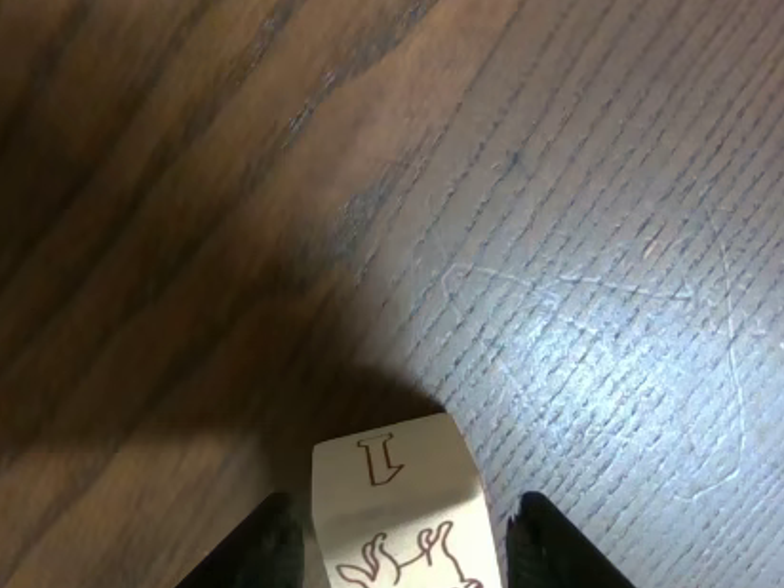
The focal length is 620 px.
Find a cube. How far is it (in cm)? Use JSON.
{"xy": [398, 491], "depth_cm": 10.5}
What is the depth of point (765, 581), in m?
0.16
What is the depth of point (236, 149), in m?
0.12
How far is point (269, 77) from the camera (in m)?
0.11
